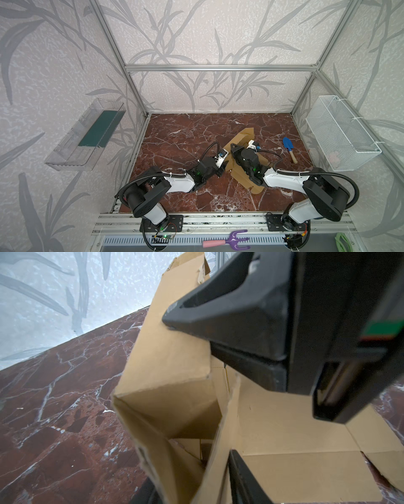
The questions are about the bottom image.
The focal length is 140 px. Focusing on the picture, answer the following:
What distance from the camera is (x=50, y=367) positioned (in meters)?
0.312

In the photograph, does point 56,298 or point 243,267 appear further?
point 56,298

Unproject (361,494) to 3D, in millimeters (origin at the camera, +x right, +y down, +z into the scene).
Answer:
(155, 106, 137)

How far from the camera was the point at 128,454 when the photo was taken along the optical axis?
0.630 feet

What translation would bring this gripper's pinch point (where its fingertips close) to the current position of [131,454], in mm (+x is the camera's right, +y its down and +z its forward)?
(-94, 47, 98)

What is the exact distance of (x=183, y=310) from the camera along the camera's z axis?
8.0cm

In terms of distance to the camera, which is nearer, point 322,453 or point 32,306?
point 322,453

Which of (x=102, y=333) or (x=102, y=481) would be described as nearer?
(x=102, y=481)

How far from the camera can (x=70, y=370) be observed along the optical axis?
30.2 centimetres

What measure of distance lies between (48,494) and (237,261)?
0.291 meters

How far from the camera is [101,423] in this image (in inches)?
8.76

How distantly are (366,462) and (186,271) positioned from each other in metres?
0.266

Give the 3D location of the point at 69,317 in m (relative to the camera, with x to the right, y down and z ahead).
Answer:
(-0.359, -0.151, 0.386)

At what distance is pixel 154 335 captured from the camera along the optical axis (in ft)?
0.283

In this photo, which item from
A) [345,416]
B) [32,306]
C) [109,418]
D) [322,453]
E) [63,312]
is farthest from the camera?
[63,312]

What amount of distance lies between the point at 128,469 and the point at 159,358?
177mm

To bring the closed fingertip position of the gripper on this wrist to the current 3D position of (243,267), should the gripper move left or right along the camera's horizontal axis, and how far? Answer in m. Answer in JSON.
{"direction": "right", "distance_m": 0.023}

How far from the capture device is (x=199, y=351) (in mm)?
68

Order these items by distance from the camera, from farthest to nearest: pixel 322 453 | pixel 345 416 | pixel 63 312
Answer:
pixel 63 312 > pixel 322 453 > pixel 345 416

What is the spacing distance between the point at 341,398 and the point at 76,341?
1.652 ft

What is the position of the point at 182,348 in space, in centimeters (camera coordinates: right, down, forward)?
(-1.0, -1.4, 7.2)

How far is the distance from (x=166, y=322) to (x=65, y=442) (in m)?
0.245

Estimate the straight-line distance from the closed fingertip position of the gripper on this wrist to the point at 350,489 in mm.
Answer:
163

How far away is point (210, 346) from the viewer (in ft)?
0.241

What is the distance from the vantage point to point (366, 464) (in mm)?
149

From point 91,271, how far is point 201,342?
19.16 inches

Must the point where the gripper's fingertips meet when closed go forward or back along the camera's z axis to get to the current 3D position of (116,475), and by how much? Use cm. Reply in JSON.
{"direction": "forward", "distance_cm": 8.3}
